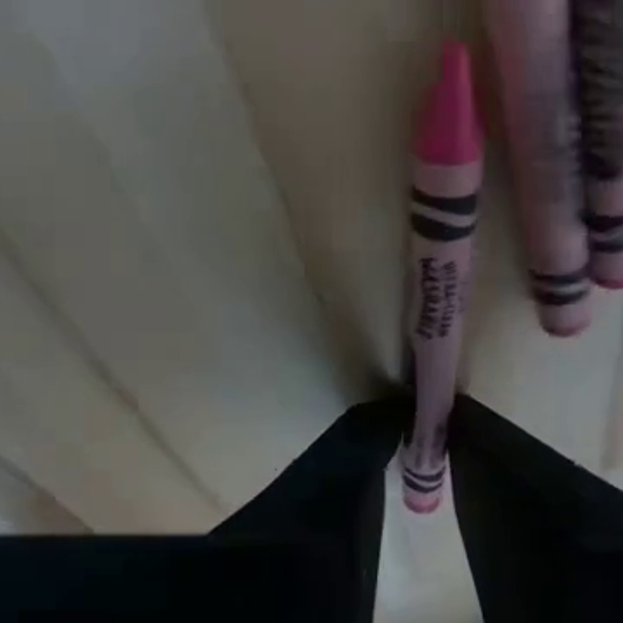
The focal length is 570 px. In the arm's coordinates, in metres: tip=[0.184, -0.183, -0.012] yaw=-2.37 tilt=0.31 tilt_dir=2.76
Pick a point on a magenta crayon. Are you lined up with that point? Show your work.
Magenta crayon: pixel (450, 135)
Where the gripper would land: (420, 409)
Offset right in the image ≈ -0.003 m
Offset up in the image ≈ 0.057 m
Image right, in the arm's axes = (cos(yaw), sin(yaw)) = (cos(-2.37), sin(-2.37)) = (-0.717, -0.697)
Image up, in the arm's axes = (-sin(yaw), cos(yaw)) = (0.697, -0.717)
Move = offset right × image right + offset up × image up = -0.003 × (-0.717, -0.697) + 0.057 × (0.697, -0.717) = (0.042, -0.039) m
Goal = tip + move = (0.184, -0.183) + (0.042, -0.039) = (0.226, -0.222) m
Length of the move = √(0.042² + (-0.039)²) = 0.057 m
Lined up (within 0.02 m)? 0.057 ≥ 0.02, so no
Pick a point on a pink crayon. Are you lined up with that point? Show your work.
Pink crayon: pixel (551, 205)
Where the gripper would land: (420, 409)
Offset right in the image ≈ 0.011 m
Offset up in the image ≈ 0.048 m
Image right, in the arm's axes = (cos(yaw), sin(yaw)) = (cos(-2.37), sin(-2.37)) = (-0.717, -0.697)
Image up, in the arm's axes = (-sin(yaw), cos(yaw)) = (0.697, -0.717)
Move = offset right × image right + offset up × image up = 0.011 × (-0.717, -0.697) + 0.048 × (0.697, -0.717) = (0.026, -0.042) m
Goal = tip + move = (0.184, -0.183) + (0.026, -0.042) = (0.210, -0.225) m
Length of the move = √(0.026² + (-0.042)²) = 0.049 m
Lined up (within 0.02 m)? 0.049 ≥ 0.02, so no
